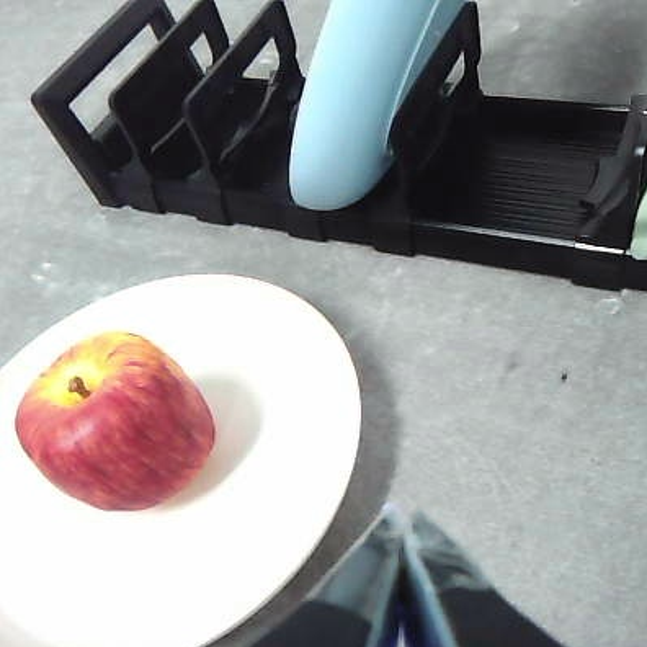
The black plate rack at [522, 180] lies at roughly 40.2 cm from the camera.
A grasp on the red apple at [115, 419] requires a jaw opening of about 7.4 cm.
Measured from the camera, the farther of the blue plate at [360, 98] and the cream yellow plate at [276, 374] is the cream yellow plate.
